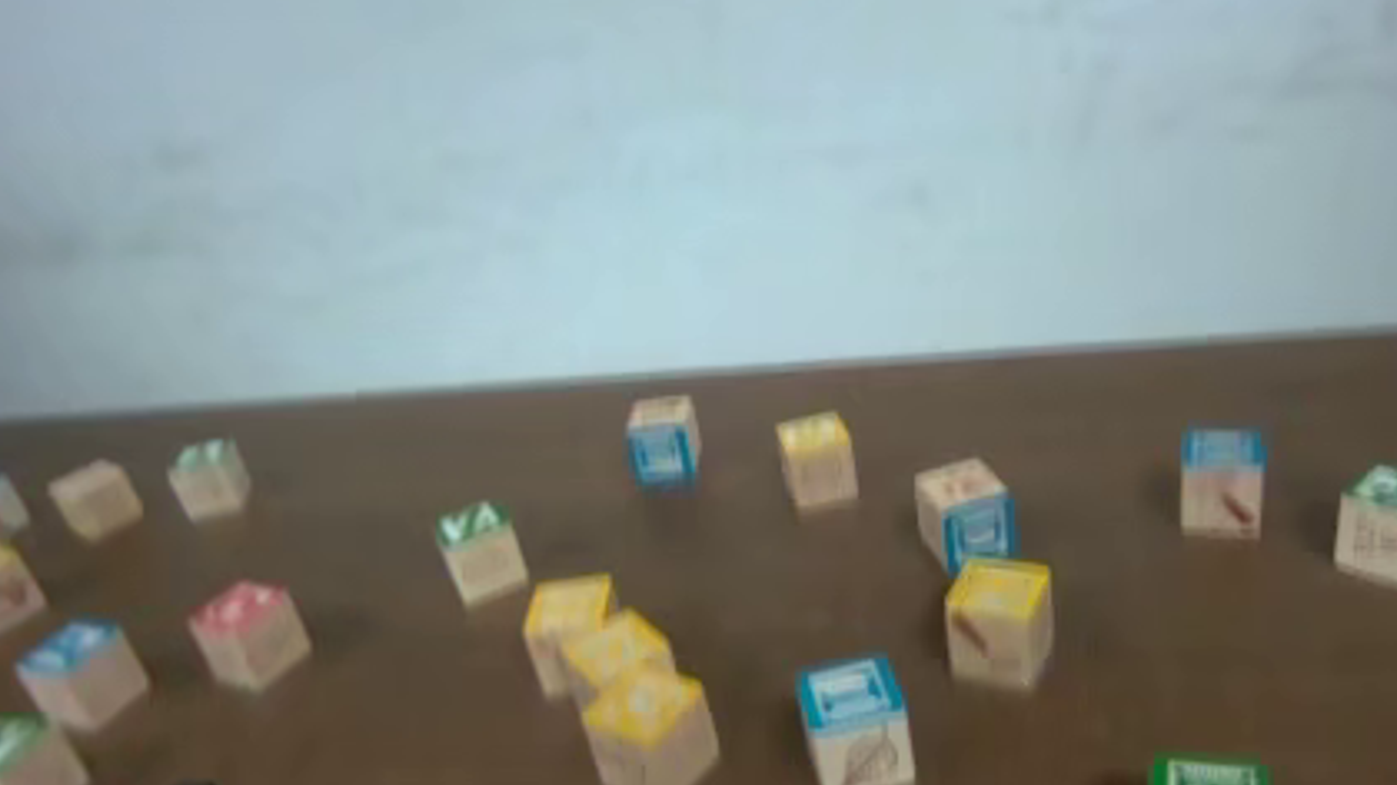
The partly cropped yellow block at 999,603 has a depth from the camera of 15 inches.
